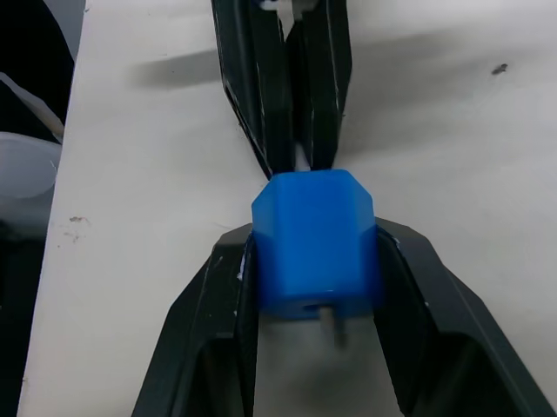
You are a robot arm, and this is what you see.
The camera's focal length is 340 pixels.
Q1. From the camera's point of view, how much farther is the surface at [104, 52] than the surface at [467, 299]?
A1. roughly 8.5cm

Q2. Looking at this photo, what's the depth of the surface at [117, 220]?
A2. roughly 10.9cm

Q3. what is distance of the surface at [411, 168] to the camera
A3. roughly 10.8cm

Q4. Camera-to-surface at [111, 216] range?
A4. roughly 11.0cm

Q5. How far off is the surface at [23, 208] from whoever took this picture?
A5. roughly 27.8cm

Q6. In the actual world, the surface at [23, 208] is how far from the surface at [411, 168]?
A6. roughly 30.4cm

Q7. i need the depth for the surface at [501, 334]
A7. roughly 5.8cm

